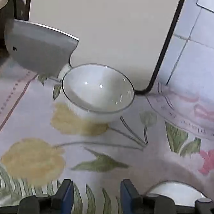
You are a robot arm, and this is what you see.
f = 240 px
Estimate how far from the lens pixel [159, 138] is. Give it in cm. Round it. About 42 centimetres
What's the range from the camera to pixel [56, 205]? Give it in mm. About 99 millimetres
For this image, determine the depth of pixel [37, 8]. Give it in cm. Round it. About 42 centimetres
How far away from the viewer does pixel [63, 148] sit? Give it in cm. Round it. About 36 centimetres
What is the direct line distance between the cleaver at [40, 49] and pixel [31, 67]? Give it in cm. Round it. About 4 centimetres
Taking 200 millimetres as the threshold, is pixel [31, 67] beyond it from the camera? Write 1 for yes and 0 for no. 1
